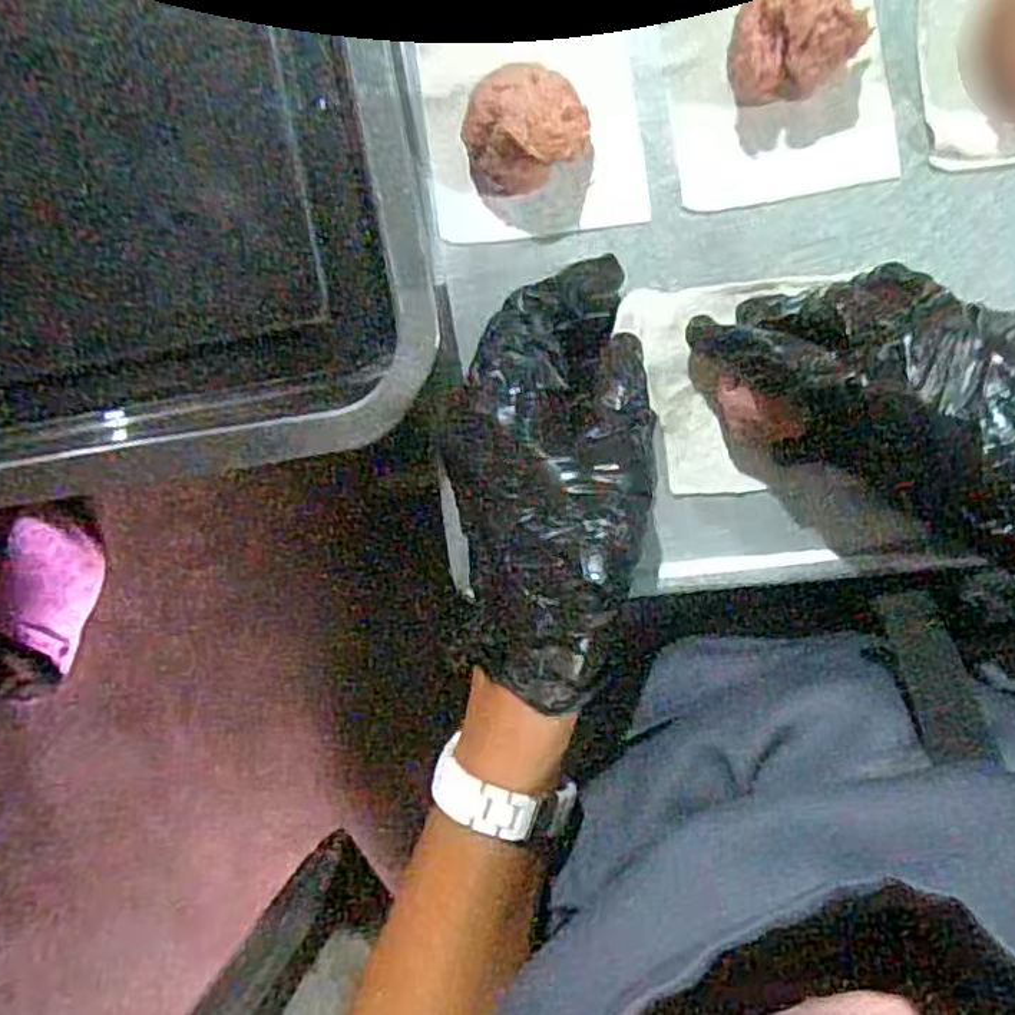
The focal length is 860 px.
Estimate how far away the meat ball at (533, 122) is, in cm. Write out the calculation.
Edges: (525, 62), (525, 195)
Actual size ~ 4.8 cm
Size in pixels = 195 - 62 = 133 px
Distance from the camera = focal length * actual size / size in pixels = 860 * 4.8 / 133 = 31.0 cm
